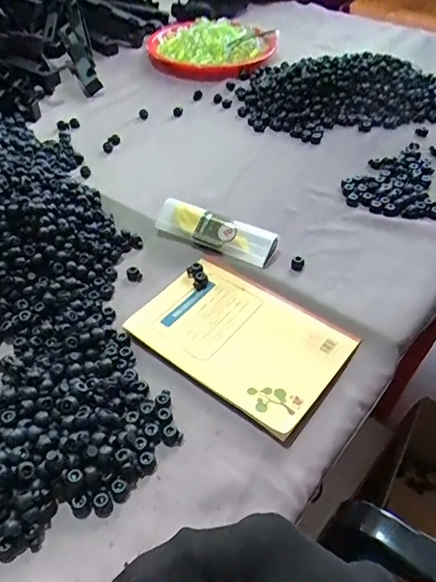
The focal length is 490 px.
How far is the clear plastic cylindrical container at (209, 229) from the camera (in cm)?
59.0
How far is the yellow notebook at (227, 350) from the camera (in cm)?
50.3
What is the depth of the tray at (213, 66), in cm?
97.6
